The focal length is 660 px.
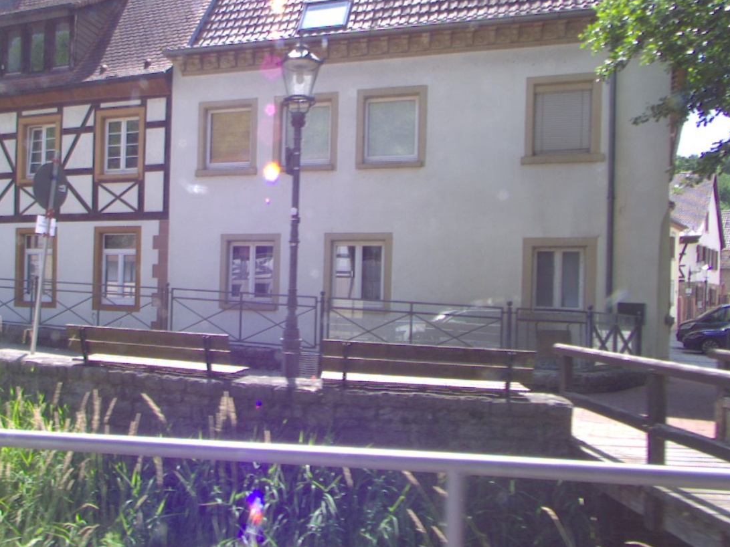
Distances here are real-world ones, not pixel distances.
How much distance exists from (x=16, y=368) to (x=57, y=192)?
7.72 ft

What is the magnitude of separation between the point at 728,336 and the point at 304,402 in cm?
2529

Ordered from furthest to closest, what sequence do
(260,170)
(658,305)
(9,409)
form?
(260,170) → (658,305) → (9,409)

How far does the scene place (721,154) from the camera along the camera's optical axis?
29.6ft

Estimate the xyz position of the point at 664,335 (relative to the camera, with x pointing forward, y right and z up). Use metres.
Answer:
(13.24, 5.45, -1.12)

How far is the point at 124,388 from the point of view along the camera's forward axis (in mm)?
6778

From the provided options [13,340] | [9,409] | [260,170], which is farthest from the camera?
[260,170]

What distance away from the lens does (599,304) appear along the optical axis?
1294 centimetres

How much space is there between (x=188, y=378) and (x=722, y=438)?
17.6ft

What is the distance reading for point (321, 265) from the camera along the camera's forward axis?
1382 centimetres

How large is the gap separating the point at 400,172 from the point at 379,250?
161cm

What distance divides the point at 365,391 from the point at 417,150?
8165 mm

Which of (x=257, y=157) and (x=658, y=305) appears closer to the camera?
(x=658, y=305)

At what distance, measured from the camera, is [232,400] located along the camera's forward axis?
6.54 m

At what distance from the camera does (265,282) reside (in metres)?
14.4

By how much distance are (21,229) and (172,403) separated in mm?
11212

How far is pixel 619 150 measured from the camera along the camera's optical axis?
514 inches

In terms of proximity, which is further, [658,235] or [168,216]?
[168,216]

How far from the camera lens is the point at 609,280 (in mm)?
12781

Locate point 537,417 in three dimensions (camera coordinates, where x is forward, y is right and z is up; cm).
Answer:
(654, 160, -132)

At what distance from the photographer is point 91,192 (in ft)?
49.1

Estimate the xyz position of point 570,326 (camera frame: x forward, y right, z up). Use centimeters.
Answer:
(1051, 301, -78)

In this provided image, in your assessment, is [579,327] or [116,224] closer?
[579,327]
